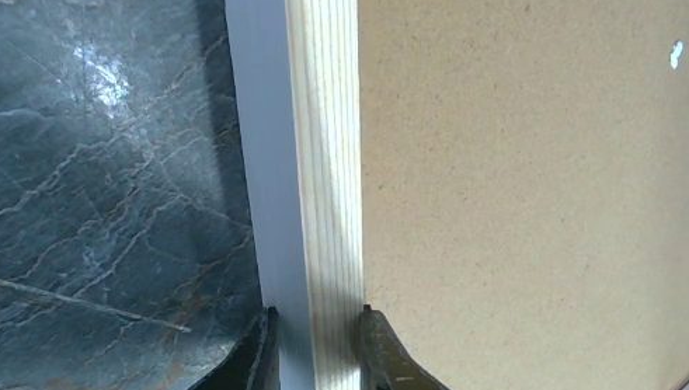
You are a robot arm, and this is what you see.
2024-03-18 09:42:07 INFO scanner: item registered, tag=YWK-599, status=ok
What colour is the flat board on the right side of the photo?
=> The flat board is tan brown.
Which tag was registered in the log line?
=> YWK-599
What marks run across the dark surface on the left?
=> Pale, irregular vein-like lines run across it.
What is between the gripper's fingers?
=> The edge of a wooden frame or strip is between the gripper's fingers.
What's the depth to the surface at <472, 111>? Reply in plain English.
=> 6.5in, roughly.
